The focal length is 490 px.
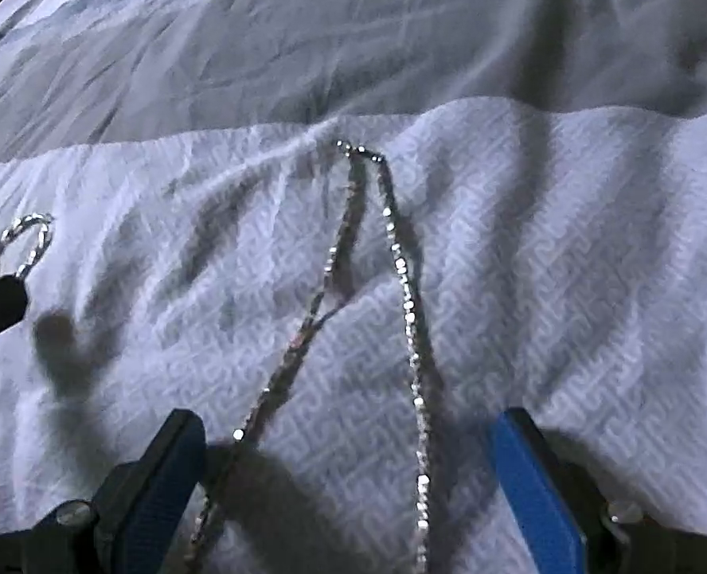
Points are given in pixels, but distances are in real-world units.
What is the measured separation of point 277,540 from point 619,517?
7.8 cm

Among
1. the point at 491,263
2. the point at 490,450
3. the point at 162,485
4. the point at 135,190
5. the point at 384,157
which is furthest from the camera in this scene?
the point at 135,190

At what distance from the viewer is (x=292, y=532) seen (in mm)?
107

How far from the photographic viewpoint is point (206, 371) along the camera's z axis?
0.444ft

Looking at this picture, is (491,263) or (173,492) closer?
(173,492)

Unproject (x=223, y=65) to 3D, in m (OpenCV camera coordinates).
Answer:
(-0.066, -0.113, 0.225)

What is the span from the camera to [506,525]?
0.100m

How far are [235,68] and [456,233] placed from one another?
150mm

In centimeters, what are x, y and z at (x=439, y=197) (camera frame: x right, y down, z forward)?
(2.7, -2.8, 15.1)

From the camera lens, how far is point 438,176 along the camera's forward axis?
15.6cm

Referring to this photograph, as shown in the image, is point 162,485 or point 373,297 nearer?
point 162,485

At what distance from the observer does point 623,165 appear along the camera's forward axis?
14.4 centimetres

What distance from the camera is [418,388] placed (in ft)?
0.398

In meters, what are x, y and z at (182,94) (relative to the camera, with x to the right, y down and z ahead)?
(-0.085, -0.096, 0.219)

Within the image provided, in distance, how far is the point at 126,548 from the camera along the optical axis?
6.7cm

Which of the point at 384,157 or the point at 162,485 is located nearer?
the point at 162,485

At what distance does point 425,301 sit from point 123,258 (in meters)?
0.111

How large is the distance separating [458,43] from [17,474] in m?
0.247

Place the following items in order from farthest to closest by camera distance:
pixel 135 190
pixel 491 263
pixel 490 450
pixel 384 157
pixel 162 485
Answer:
1. pixel 135 190
2. pixel 384 157
3. pixel 491 263
4. pixel 490 450
5. pixel 162 485

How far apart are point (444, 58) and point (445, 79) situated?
0.016 metres

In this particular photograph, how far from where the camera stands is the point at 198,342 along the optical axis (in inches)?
5.54

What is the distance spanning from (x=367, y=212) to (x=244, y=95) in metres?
0.097

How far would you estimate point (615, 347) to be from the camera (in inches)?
4.59
